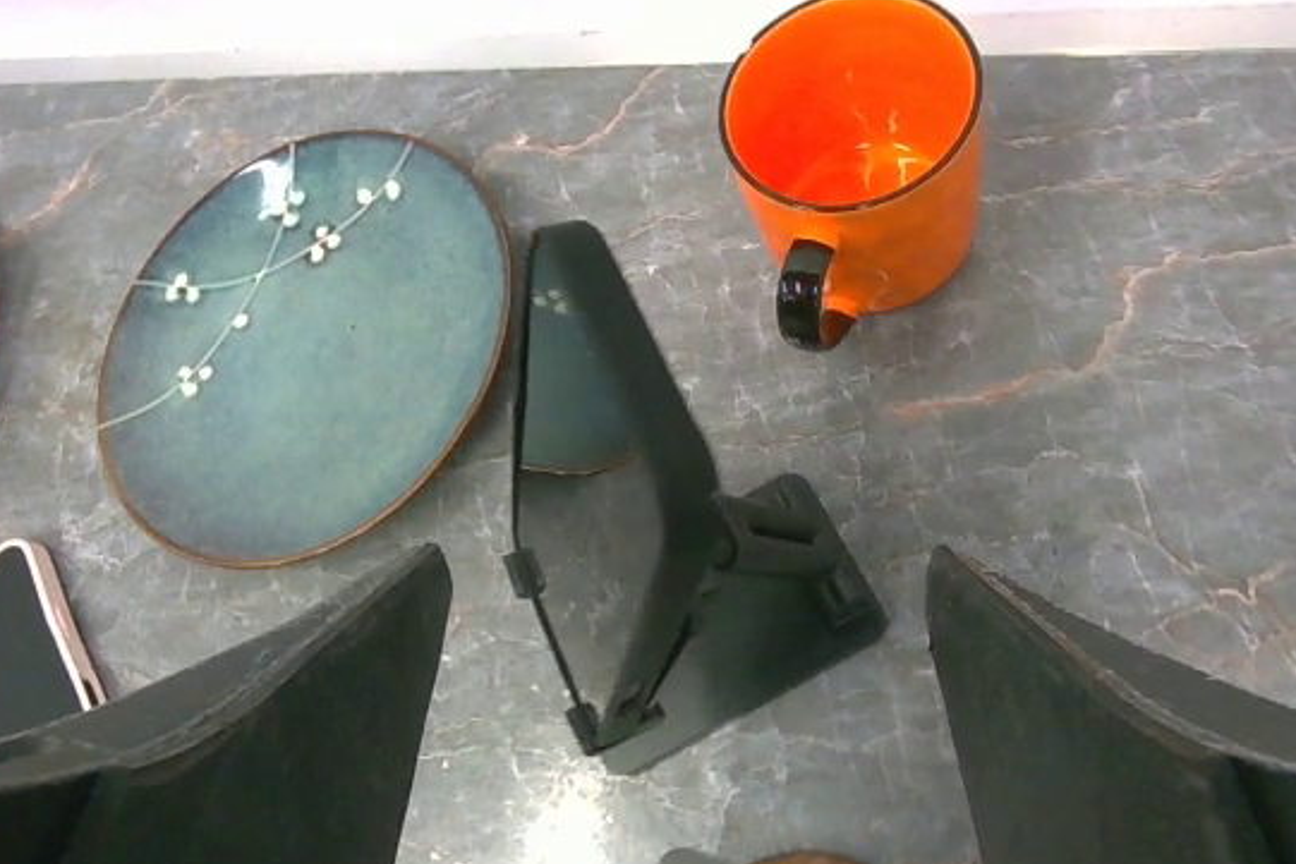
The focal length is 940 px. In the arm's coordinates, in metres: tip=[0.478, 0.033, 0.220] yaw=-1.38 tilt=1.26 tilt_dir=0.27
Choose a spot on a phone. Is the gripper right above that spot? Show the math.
Phone: at (13, 661)
Going straight down, the gripper lands at: (828, 710)
Offset right in the image ~ -0.360 m
Offset up in the image ~ 0.032 m
Image right, in the arm's axes = (cos(yaw), sin(yaw)) = (cos(-1.38), sin(-1.38)) = (0.190, -0.982)
Image up, in the arm's axes = (-sin(yaw), cos(yaw)) = (0.982, 0.190)
Move = offset right * image right + offset up * image up = -0.360 * (0.190, -0.982) + 0.032 * (0.982, 0.190) = (-0.037, 0.360) m
Goal = tip + move = (0.478, 0.033) + (-0.037, 0.360) = (0.441, 0.393) m
Length of the move = sqrt((-0.037)**2 + 0.360**2) = 0.362 m
Lined up (within 0.02 m)? 0.362 >= 0.02, so no
